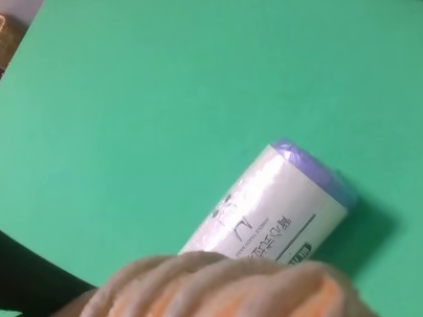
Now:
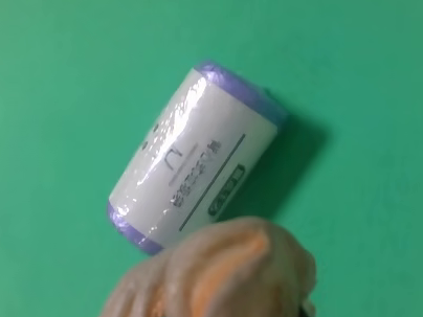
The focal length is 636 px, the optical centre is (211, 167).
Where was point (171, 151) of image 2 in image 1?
[241, 222]
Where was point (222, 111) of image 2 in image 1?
[295, 189]
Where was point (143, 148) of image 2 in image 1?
[214, 215]
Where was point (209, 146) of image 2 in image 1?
[280, 222]
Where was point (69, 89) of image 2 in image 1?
[140, 147]
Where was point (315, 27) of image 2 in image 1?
[390, 116]
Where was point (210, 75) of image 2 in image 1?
[287, 154]
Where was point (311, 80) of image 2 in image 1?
[383, 166]
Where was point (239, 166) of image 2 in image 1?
[306, 245]
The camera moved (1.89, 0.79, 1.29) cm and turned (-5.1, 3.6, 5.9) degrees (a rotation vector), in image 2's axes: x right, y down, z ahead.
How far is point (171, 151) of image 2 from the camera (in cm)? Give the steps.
In image 1: (241, 222)
Lens distortion: small
Without the rotation = (241, 222) rotated by (5.1, -3.6, -5.9) degrees = (204, 164)
Parallax in x = 204 - 171 = 33 px
Pixels from centre = 204 - 211 = -7 px
Depth = (focal length * move right - pixels from centre * move ahead) / parallax = (636 * 1.89 - (-7) * 1.29) / 33 = (1202.04 - (-9.03)) / 33 = 1211.07 / 33 = 36.7 cm
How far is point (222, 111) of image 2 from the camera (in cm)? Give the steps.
In image 1: (295, 189)
Lens distortion: small
Without the rotation = (295, 189) rotated by (5.1, -3.6, -5.9) degrees = (254, 126)
Parallax in x = 254 - 222 = 32 px
Pixels from centre = 254 - 211 = 43 px
Depth = (focal length * move right - pixels from centre * move ahead) / parallax = (636 * 1.89 - 43 * 1.29) / 32 = (1202.04 - 55.47) / 32 = 1146.57 / 32 = 35.8 cm
